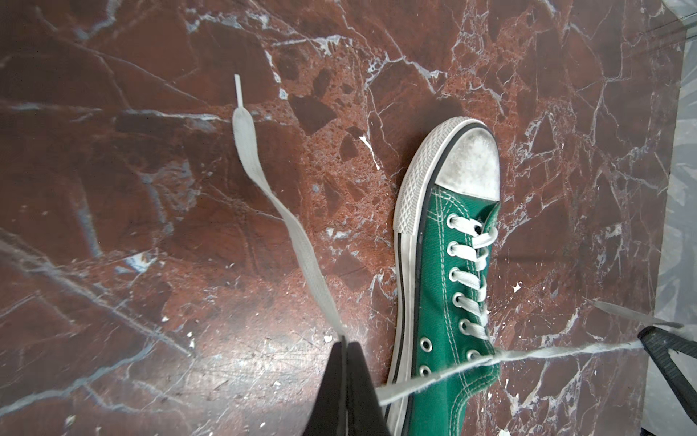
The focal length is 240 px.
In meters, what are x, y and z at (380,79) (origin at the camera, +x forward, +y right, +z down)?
(0.183, 0.025, -0.096)

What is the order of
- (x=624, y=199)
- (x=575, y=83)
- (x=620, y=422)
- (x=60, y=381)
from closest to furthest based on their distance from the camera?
(x=60, y=381)
(x=575, y=83)
(x=624, y=199)
(x=620, y=422)

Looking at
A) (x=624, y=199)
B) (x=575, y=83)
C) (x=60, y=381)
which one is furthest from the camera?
(x=624, y=199)

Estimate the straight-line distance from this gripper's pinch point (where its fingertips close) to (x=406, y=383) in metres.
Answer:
0.108

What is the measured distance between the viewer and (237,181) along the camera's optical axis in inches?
5.83

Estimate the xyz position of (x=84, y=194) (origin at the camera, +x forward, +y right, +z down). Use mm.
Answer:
(120, -130, -11)

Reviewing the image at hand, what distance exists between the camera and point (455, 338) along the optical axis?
16.3cm

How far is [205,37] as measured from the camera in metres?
0.137

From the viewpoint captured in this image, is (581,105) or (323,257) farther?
(581,105)

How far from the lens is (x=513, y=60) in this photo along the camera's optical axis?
0.795 ft

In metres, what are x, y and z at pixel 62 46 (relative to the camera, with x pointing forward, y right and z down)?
(0.114, -0.133, -0.075)

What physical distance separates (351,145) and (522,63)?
213 mm

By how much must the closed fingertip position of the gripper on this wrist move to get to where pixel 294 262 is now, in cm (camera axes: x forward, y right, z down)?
(7.1, -3.5, -2.2)

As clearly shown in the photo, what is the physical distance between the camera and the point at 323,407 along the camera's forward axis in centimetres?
6.4

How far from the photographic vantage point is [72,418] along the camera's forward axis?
12.4 centimetres

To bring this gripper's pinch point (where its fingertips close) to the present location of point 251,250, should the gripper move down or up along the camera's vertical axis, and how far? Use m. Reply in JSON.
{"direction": "up", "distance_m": 0.031}

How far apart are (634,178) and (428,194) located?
43.5 cm

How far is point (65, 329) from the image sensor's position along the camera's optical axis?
0.121 m

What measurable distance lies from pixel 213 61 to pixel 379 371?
0.761 feet

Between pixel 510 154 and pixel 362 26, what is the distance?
186 millimetres

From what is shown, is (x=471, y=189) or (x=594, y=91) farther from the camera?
(x=594, y=91)

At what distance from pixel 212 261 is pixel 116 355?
0.063 meters

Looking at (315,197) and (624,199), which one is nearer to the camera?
(315,197)

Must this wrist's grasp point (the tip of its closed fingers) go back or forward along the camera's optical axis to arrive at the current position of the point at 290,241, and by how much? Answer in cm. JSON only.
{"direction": "forward", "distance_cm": 6.9}

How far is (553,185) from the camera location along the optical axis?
0.285 m

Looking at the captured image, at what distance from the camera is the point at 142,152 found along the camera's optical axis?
0.129 m
